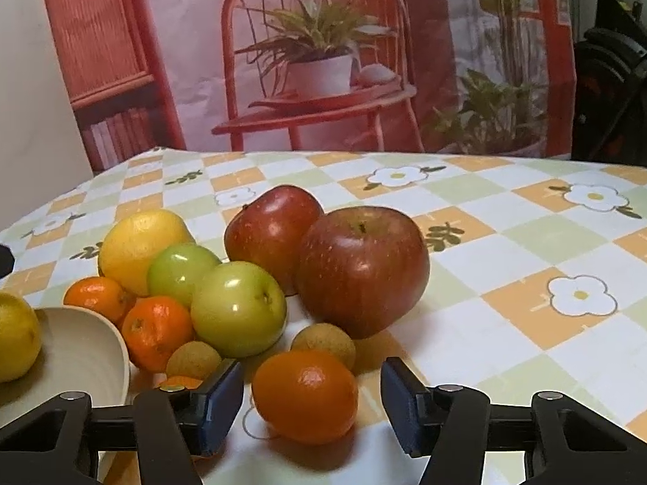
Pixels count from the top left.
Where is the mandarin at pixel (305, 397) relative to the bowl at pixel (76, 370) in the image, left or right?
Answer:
right
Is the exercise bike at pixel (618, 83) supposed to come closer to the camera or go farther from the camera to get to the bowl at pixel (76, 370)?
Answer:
closer
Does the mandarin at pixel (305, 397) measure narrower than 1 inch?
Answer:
no
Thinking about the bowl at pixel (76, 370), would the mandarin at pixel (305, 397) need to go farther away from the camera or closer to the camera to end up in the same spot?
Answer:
farther
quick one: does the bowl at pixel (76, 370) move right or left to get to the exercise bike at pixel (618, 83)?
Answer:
right
